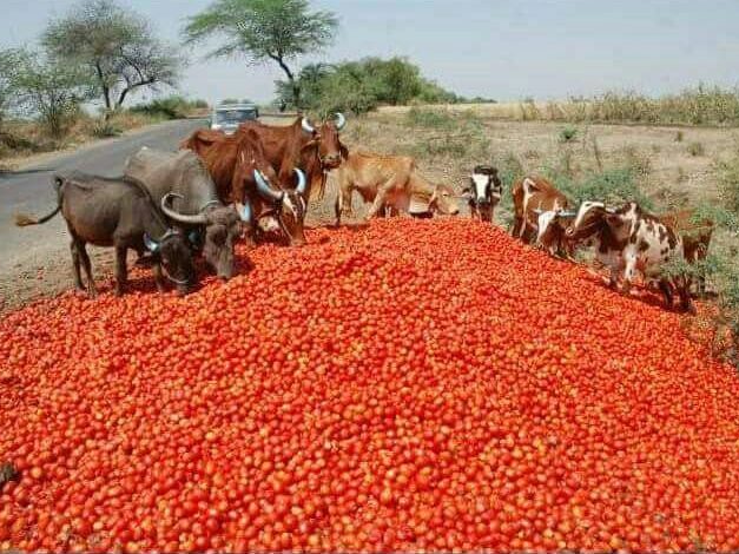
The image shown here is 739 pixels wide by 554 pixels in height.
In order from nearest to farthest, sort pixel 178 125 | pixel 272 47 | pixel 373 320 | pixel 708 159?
pixel 373 320, pixel 708 159, pixel 178 125, pixel 272 47

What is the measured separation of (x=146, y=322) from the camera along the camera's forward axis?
6070mm

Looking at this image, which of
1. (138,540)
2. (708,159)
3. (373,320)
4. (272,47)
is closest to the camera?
(138,540)

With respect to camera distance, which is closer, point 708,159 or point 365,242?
point 365,242

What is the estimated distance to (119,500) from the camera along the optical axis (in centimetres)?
394

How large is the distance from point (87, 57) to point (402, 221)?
56.7 metres

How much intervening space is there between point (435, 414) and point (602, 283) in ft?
16.6

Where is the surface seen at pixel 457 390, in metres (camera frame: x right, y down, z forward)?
(0.70, 0.89, 4.72)

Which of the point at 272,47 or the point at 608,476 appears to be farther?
the point at 272,47

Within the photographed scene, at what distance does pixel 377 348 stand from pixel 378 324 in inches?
13.7

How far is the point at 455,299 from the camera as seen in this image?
6.10 meters

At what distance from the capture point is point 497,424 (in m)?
4.49

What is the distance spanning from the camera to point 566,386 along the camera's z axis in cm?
514

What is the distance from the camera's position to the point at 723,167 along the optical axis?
14247mm

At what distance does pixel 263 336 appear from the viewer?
5.21m

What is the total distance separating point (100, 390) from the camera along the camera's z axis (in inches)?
197

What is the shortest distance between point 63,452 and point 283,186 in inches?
245

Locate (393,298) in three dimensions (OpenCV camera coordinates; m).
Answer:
(0.23, 0.21, 5.85)

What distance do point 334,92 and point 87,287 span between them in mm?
40153

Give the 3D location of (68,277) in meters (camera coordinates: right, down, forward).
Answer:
(-4.16, 0.01, 8.48)

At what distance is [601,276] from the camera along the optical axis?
349 inches

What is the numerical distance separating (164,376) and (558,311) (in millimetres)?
4203

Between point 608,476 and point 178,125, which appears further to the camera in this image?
point 178,125
